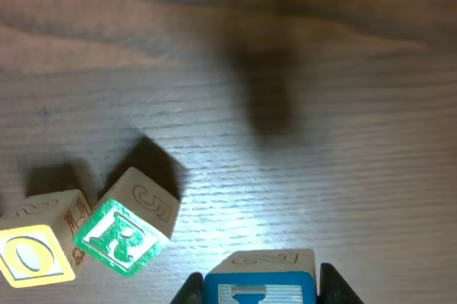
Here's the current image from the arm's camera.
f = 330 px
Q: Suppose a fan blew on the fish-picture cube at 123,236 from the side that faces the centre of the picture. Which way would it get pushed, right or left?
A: left
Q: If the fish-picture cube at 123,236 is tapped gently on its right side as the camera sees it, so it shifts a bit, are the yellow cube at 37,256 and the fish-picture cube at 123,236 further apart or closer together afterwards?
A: closer together
